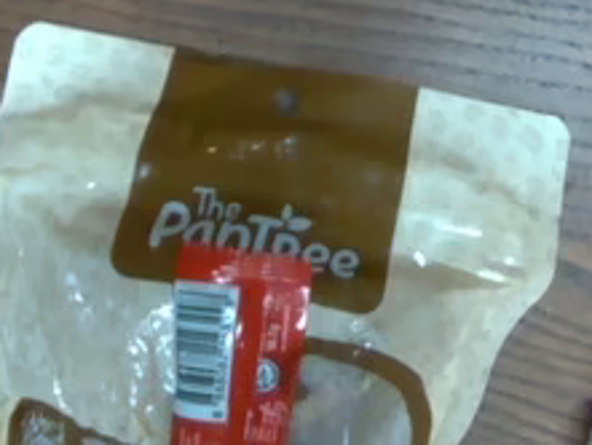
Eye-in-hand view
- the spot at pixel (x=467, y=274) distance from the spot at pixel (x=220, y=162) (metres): 0.07
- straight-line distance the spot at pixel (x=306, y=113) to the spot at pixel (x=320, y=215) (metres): 0.03
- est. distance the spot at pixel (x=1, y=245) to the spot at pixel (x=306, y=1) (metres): 0.10
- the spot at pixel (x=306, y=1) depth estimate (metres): 0.24
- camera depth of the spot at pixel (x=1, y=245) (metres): 0.24
